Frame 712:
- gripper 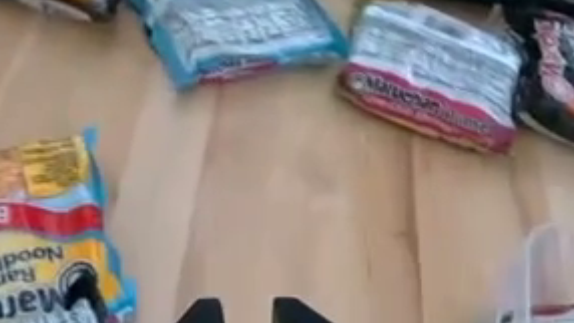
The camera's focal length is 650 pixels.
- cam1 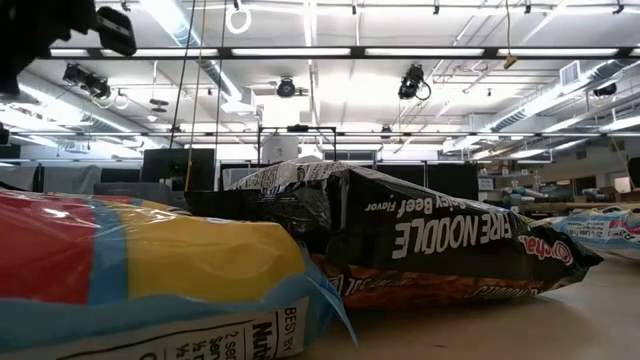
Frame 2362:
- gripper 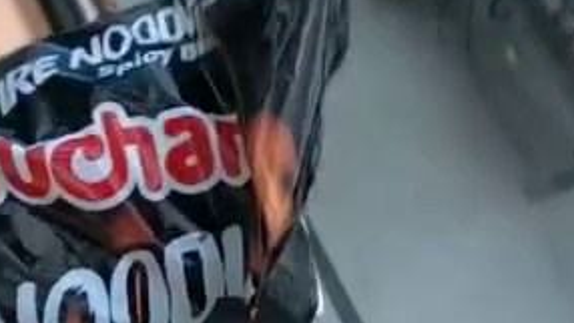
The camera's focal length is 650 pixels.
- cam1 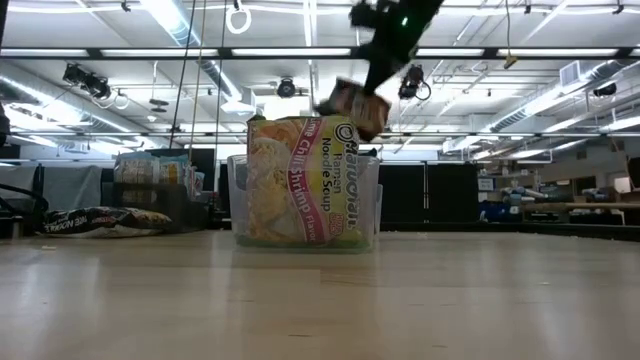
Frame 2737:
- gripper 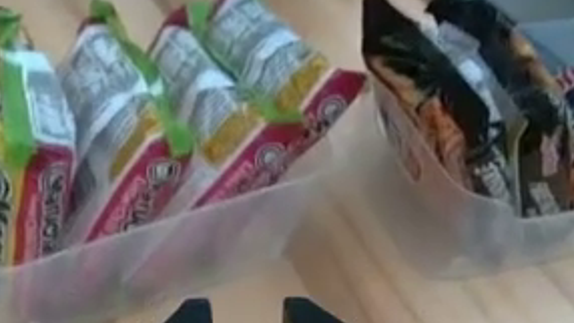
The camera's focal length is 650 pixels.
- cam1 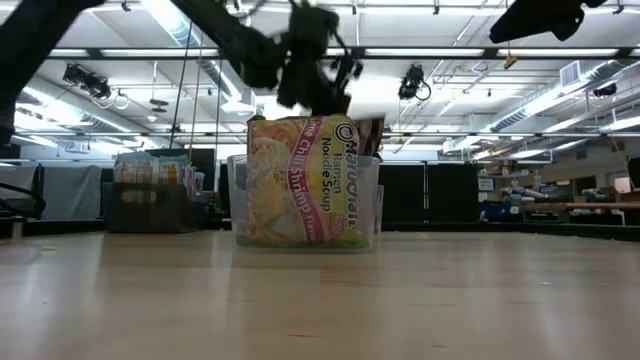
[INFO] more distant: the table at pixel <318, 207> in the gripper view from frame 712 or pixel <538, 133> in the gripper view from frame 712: pixel <538, 133> in the gripper view from frame 712
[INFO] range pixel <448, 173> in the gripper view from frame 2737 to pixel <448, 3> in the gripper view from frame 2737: 10.5 centimeters
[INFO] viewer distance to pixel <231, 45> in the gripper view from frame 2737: 36.1 centimeters
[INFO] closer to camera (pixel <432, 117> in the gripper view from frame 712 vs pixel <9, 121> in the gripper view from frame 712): pixel <9, 121> in the gripper view from frame 712
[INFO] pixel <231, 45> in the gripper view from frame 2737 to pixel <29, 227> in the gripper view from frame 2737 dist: 15.2 centimeters
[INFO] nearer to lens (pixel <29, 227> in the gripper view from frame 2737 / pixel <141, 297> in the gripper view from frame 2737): pixel <29, 227> in the gripper view from frame 2737
